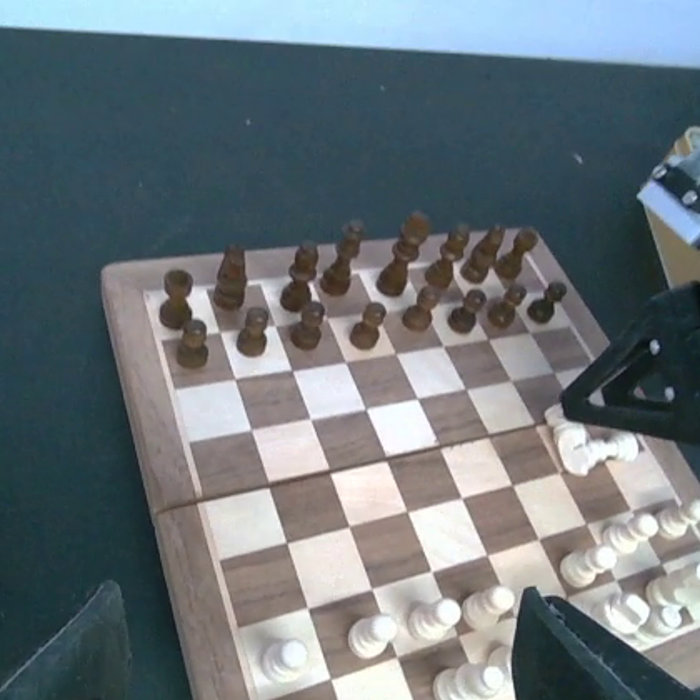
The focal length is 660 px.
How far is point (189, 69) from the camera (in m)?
0.50
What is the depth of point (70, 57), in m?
0.47
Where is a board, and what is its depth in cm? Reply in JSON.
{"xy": [334, 484], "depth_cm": 30.9}
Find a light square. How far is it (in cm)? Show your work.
Location: (329, 565)
Opposite edges: (319, 535), (339, 599)
Span in pixels = sqrt((339 - 319)^2 + (599 - 535)^2) = 67 px
True span ≈ 2.9 cm
Distance = focal length * true span / span in pixels = 660 * 2.9 / 67 = 28.6 cm
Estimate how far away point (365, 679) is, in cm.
26.7
